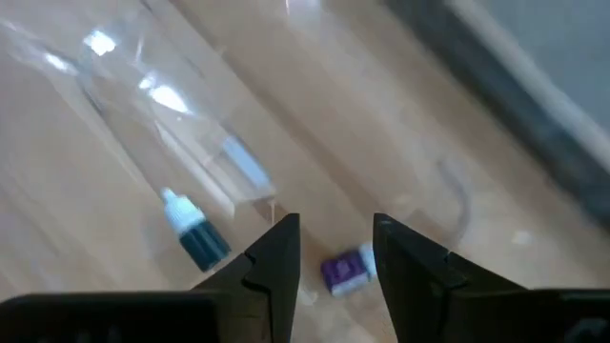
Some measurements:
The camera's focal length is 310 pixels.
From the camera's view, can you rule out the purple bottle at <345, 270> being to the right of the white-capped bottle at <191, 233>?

no

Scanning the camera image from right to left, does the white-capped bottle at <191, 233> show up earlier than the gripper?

no

